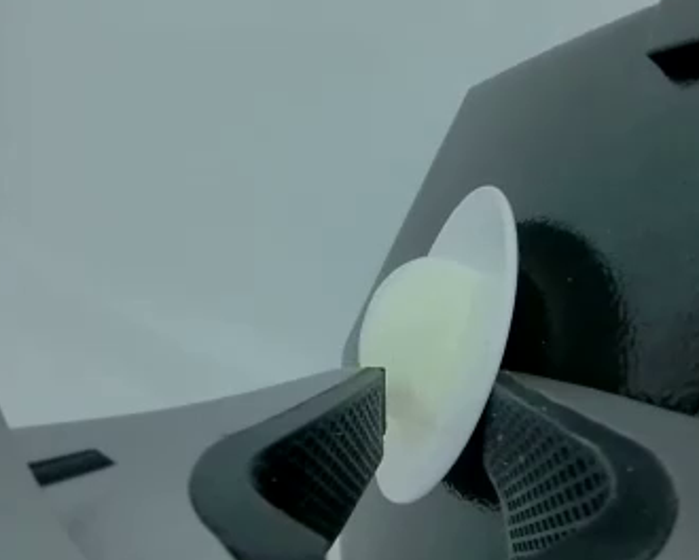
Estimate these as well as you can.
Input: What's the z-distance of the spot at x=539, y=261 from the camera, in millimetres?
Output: 126 mm
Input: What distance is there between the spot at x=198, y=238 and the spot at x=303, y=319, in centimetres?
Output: 19.9 cm
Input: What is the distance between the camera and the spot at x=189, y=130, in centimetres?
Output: 41.2 cm
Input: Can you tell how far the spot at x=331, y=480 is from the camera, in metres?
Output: 0.099 m
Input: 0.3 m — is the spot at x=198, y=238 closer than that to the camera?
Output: no
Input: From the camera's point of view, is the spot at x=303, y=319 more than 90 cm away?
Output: no
